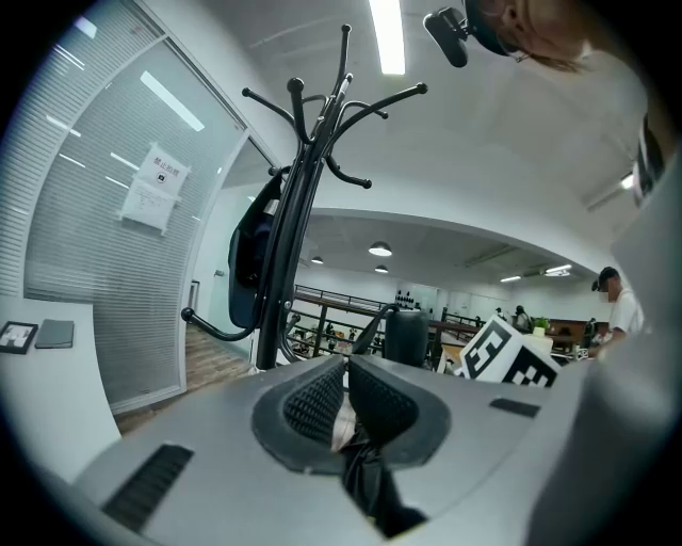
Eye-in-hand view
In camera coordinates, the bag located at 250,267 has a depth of 28 centimeters.
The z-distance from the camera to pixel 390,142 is 182 centimeters.
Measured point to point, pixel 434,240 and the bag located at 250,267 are 361 centimeters apart.
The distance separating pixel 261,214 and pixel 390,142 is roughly 247 centimeters.
